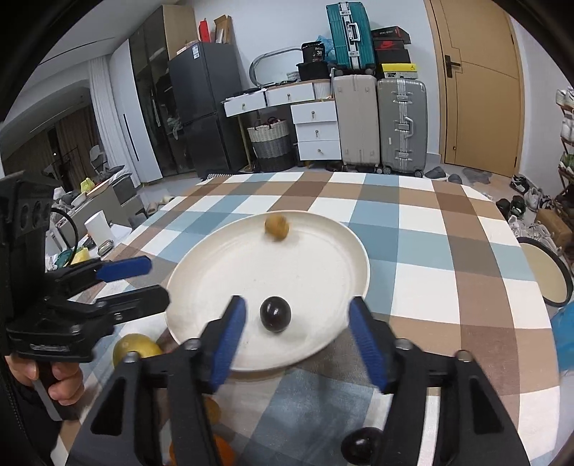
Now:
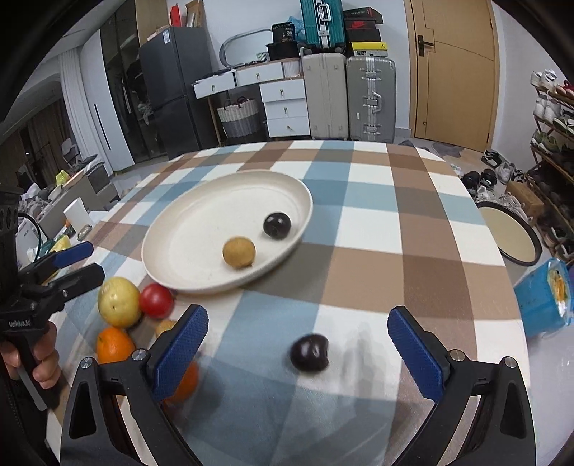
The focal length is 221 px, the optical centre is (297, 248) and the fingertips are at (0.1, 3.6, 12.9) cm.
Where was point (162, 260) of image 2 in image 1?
[188, 310]
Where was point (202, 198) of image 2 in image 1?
[235, 239]
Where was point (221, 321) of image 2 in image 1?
[259, 400]
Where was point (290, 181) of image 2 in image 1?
[338, 229]
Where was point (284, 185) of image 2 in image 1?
[331, 233]
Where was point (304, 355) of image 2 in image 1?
[359, 451]
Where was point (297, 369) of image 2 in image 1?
[349, 462]
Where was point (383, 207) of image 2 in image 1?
[438, 263]
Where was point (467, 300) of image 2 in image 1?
[516, 372]
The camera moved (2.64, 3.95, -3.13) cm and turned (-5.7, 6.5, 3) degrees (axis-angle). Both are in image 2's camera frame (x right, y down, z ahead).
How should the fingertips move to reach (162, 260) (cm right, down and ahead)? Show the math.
Match in image 1: (188, 310)
Lens distortion: too large to triangulate
Estimated depth ≈ 22.4 cm
Right of the camera ≈ -15.8 cm
Down from the camera ≈ 1.4 cm
Offset = (right, down, depth) − fingertips = (-15.8, 1.4, 22.4) − (0.1, 3.6, 12.9) = (-15.9, -2.2, 9.5) cm
Is that point where the fingertips would close? no
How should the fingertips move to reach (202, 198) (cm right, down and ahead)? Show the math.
Match in image 1: (235, 239)
Lens distortion: too large to triangulate
Estimated depth ≈ 30.4 cm
Right of the camera ≈ -14.3 cm
Down from the camera ≈ -7.5 cm
Offset = (right, down, depth) − fingertips = (-14.3, -7.5, 30.4) − (0.1, 3.6, 12.9) = (-14.4, -11.1, 17.5) cm
Is that point where the fingertips would close? no
